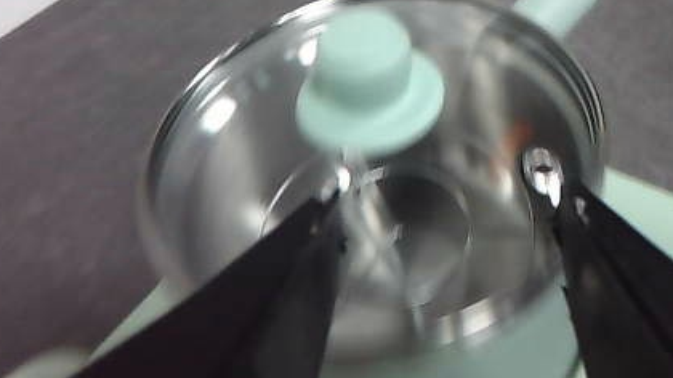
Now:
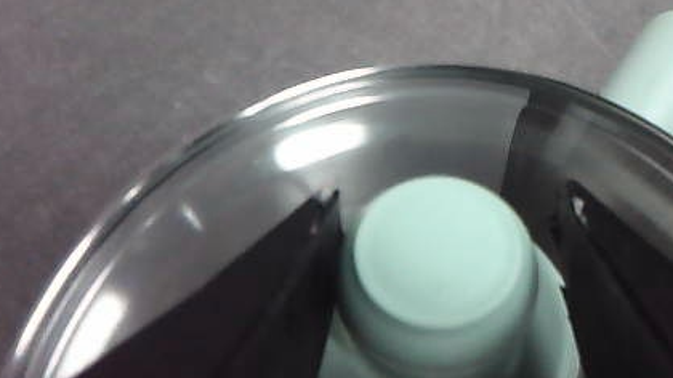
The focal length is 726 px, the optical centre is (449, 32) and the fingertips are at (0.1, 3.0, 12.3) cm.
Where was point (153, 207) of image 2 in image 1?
[226, 73]
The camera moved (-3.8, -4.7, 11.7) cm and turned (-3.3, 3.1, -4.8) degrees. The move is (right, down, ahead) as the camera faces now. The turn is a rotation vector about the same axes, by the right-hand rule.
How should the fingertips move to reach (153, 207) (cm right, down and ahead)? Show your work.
In image 1: (226, 73)
Lens distortion: small
With the camera's turn undone = (226, 73) rotated by (3.3, -3.1, 4.8) degrees = (182, 11)
Parallax in y = 11 - 207 = -196 px
Pixels from centre = 11 - 32 = -21 px
Depth = (focal length · move down - pixels from centre · move ahead) / parallax = (726 · (-4.7) - (-21) · 11.7) / (-196) = (-3412.2 - (-245.7)) / (-196) = -3166.5 / (-196) = 16.2 cm
Right of the camera = (x - centre x) · depth / focal length = (153 - 449) · 16.2 / 726 = -6.6 cm
Down from the camera = (y - centre y) · depth / focal length = (207 - 32) · 16.2 / 726 = 3.9 cm
From the fingertips = (right, down, depth) - fingertips = (-6.6, 3.9, 16.2) - (0.1, 3.0, 12.3) = (-6.7, 0.9, 3.9) cm
Would the fingertips close on that exact spot? no
